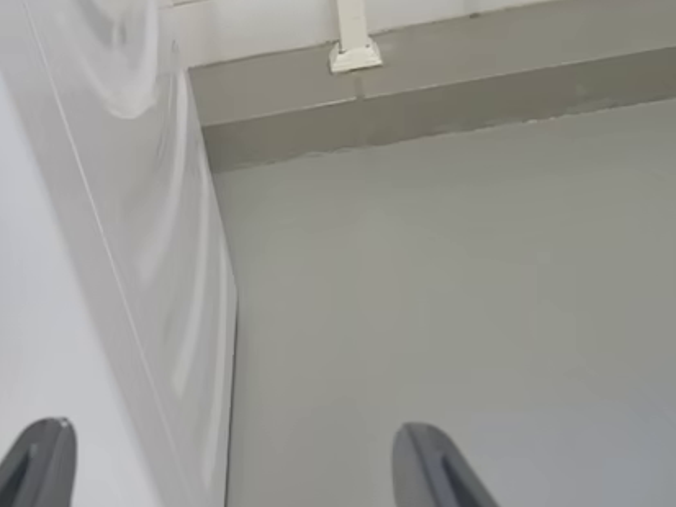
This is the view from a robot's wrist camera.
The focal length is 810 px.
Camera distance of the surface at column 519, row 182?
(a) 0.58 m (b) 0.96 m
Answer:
(b)
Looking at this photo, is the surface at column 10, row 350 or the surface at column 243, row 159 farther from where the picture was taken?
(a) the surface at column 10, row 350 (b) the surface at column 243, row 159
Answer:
(b)
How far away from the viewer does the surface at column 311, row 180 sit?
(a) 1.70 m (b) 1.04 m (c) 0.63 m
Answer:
(b)
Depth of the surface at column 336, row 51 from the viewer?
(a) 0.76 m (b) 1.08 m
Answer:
(b)
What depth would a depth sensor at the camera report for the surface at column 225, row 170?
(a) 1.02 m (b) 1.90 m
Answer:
(a)
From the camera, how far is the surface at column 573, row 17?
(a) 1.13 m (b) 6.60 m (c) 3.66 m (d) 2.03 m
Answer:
(a)
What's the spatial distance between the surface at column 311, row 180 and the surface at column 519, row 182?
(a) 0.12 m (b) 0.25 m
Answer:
(b)
